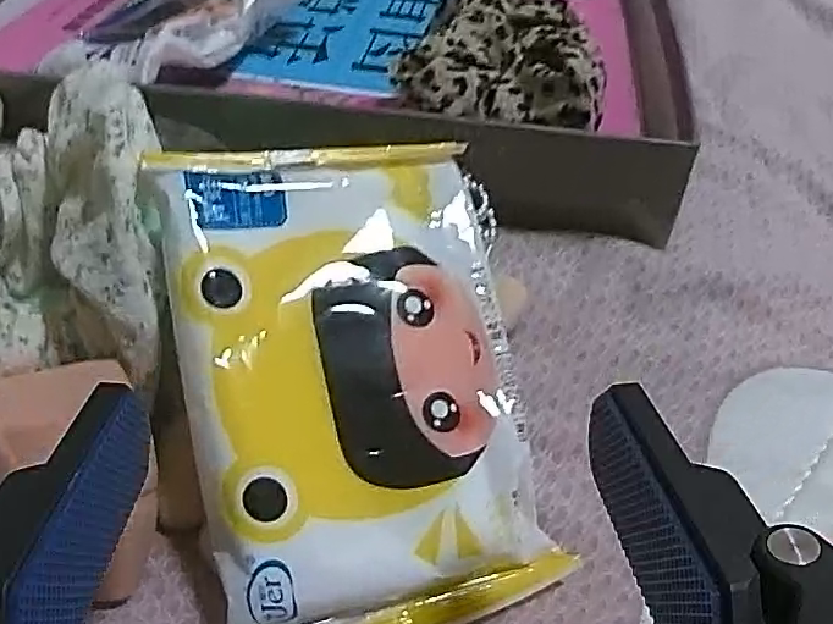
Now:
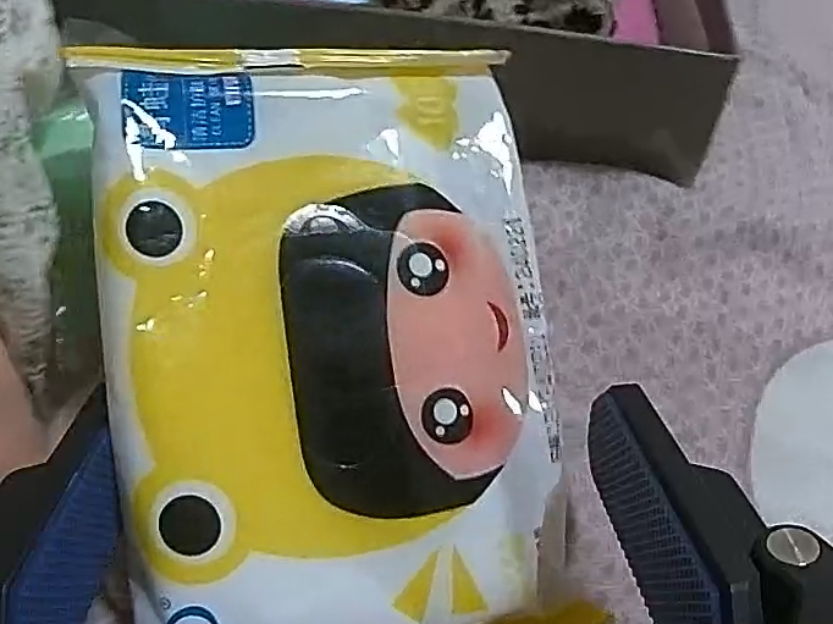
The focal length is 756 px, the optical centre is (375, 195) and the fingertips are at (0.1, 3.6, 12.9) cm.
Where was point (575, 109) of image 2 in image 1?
[565, 188]
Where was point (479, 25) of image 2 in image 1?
[489, 124]
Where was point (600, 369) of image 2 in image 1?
[586, 394]
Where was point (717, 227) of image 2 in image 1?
[682, 281]
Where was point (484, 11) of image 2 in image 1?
[493, 111]
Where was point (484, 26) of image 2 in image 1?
[493, 125]
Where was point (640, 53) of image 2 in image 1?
[616, 143]
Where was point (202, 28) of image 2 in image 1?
[259, 126]
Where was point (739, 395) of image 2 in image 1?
[699, 411]
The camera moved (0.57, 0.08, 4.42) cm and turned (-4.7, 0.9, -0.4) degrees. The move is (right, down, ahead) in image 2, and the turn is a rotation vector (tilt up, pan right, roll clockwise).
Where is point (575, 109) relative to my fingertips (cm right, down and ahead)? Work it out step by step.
In image 1: (565, 188)
Lens distortion: small
Without the rotation = (565, 188) rotated by (4.7, -0.9, 0.4) degrees = (553, 127)
Disparity in x = 553 - 575 = -22 px
Pixels from centre = 553 - 375 = 178 px
Depth = (focal length * move right - pixels from centre * move ahead) / disparity = (756 * 0.57 - 178 * 4.42) / (-22) = (430.92 - 786.76) / (-22) = -355.84 / (-22) = 16.2 cm
Right of the camera = (x - centre x) * depth / focal length = (575 - 375) * 16.2 / 756 = 4.3 cm
Down from the camera = (y - centre y) * depth / focal length = (109 - 195) * 16.2 / 756 = -1.8 cm
From the fingertips = (right, down, depth) - fingertips = (4.3, -1.8, 16.2) - (0.1, 3.6, 12.9) = (4.2, -5.4, 3.3) cm
If I closed now, would that point be between the fingertips? no
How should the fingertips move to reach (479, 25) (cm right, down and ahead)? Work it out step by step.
In image 1: (489, 124)
Lens distortion: too large to triangulate
Estimated depth ≈ 16.0 cm
Right of the camera = (x - centre x) * depth / focal length = (479 - 375) * 16.0 / 756 = 2.2 cm
Down from the camera = (y - centre y) * depth / focal length = (25 - 195) * 16.0 / 756 = -3.6 cm
From the fingertips = (right, down, depth) - fingertips = (2.2, -3.6, 16.0) - (0.1, 3.6, 12.9) = (2.1, -7.2, 3.1) cm
If I closed now, would that point be between the fingertips? no
